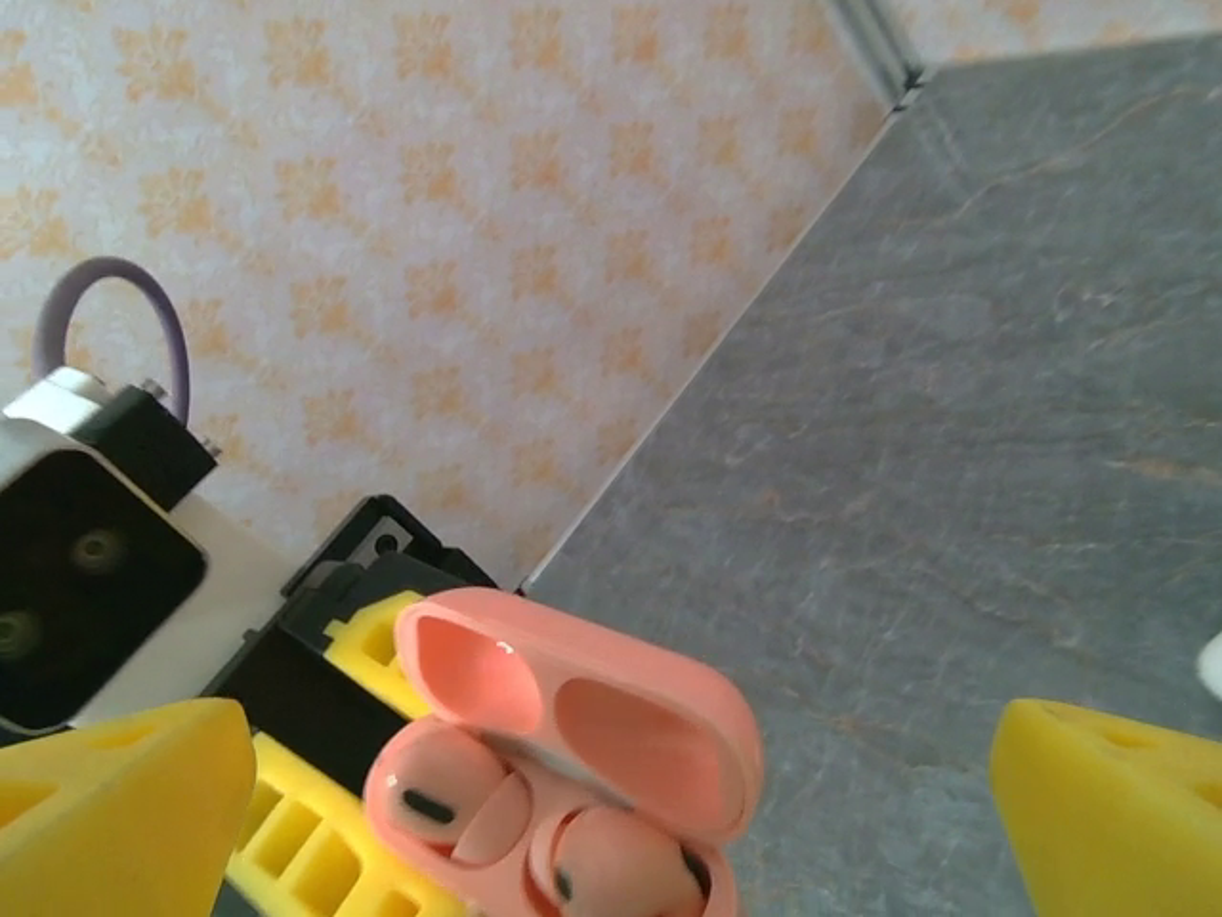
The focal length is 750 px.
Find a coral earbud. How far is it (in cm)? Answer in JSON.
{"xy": [617, 868], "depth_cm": 8.9}
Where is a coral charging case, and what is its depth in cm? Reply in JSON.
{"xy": [596, 715], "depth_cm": 9.8}
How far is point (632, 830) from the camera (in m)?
0.092
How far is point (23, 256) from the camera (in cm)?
52.0
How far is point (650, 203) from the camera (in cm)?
71.5
